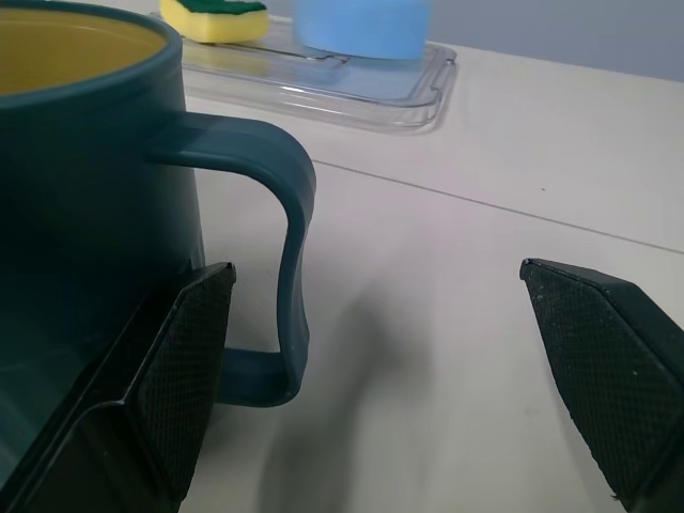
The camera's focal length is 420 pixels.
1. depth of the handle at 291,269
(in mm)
approx. 90mm
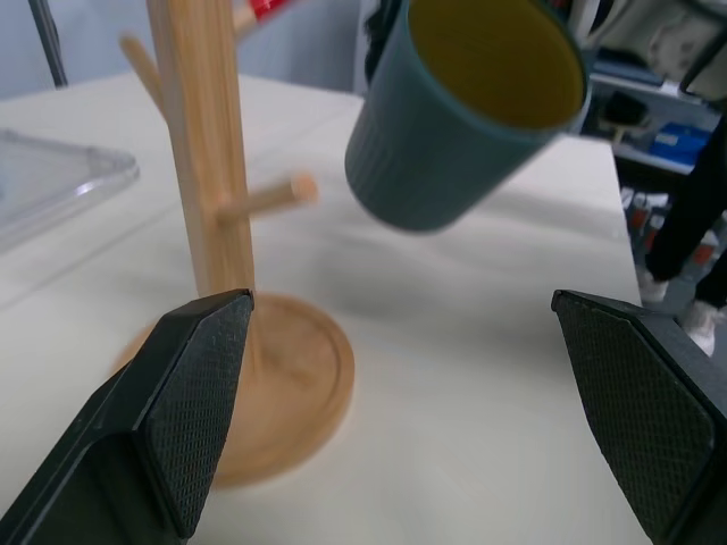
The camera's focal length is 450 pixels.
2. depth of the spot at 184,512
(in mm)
approx. 67mm
